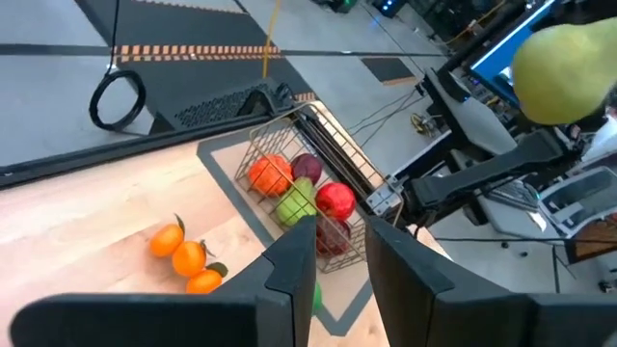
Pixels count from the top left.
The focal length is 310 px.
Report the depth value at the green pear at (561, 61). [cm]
22.7 centimetres
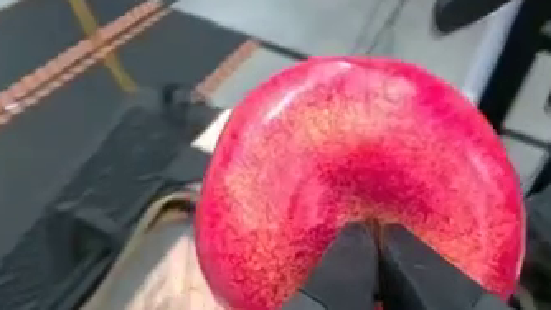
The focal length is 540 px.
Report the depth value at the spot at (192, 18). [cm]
256.0 centimetres
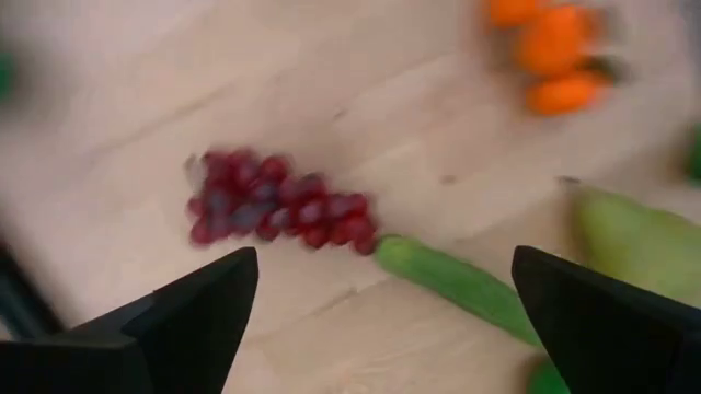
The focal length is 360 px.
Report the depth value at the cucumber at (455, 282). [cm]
26.1 centimetres
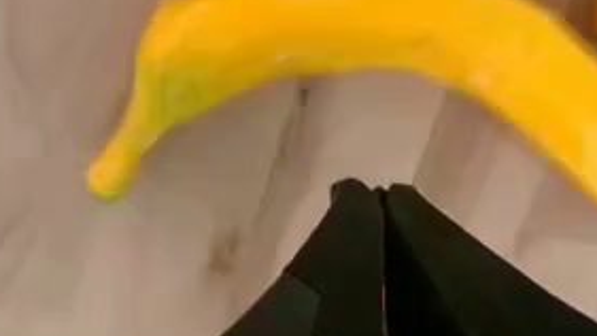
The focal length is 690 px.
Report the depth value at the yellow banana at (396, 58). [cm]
16.9 centimetres
